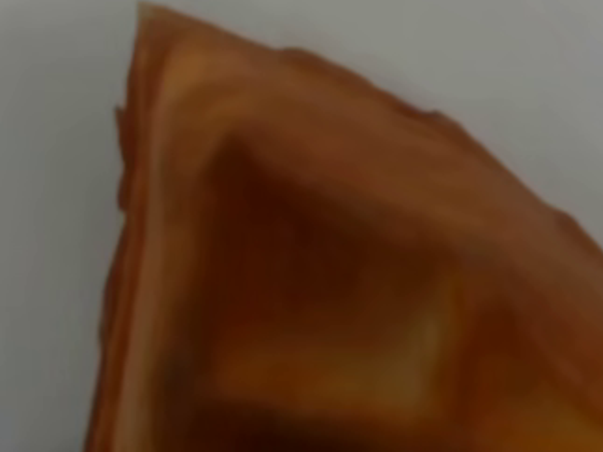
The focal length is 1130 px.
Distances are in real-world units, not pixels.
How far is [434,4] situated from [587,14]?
0.015 metres

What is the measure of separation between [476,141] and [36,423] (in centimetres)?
5.2

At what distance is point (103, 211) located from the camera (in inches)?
4.47

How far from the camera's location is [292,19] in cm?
11.3

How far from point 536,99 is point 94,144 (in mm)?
44

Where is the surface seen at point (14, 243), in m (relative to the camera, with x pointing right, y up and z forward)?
(-0.027, -0.002, 0.113)

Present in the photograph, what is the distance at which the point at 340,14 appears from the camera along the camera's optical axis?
11.2 cm

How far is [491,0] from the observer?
0.366 feet

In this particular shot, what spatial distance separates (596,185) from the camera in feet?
0.372

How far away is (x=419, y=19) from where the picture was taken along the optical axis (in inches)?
4.41

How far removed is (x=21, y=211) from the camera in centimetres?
11.3

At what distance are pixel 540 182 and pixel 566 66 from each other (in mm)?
12

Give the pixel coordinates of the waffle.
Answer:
(404, 411)

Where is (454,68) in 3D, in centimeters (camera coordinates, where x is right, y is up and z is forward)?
(1.5, 1.6, 11.3)

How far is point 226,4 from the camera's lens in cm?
11.3
